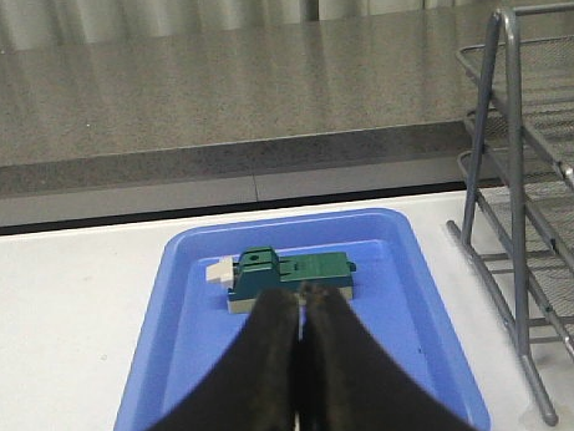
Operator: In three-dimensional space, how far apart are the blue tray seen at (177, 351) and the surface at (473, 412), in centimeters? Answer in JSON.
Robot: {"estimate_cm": 26.0}
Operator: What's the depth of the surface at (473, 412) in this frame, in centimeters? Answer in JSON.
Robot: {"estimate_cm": 42.5}
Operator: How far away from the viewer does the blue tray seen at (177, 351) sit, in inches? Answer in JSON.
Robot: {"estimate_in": 21.8}
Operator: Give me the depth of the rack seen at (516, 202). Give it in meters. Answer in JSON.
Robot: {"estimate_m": 0.448}
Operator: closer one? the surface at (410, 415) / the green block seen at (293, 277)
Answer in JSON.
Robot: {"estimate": "surface at (410, 415)"}
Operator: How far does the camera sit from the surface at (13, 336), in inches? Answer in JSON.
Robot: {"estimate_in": 23.9}
